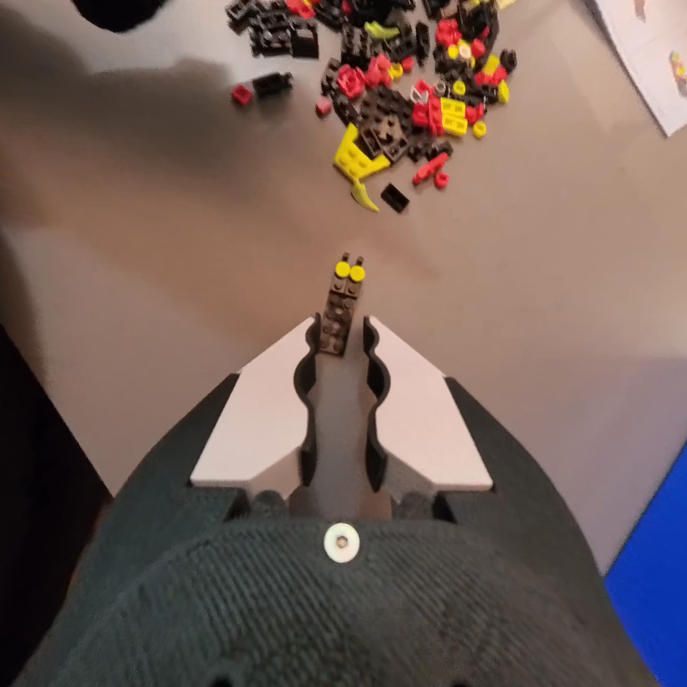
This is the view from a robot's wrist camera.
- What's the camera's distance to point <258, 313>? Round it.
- Around 0.15 meters
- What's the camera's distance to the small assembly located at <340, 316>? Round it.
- Around 0.16 meters
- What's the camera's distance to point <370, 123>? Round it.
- Around 0.17 meters
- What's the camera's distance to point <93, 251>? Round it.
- Around 0.14 meters
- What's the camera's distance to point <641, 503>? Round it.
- Around 0.18 meters
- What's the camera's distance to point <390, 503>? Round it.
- Around 0.16 meters
